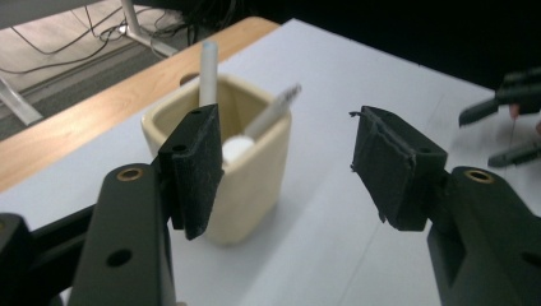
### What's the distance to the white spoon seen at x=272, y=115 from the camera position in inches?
7.4 inches

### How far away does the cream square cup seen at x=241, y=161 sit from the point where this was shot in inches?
6.3 inches

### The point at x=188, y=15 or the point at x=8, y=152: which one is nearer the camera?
the point at x=8, y=152

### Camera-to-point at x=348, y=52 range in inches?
18.6 inches

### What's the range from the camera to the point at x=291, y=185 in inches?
11.1 inches

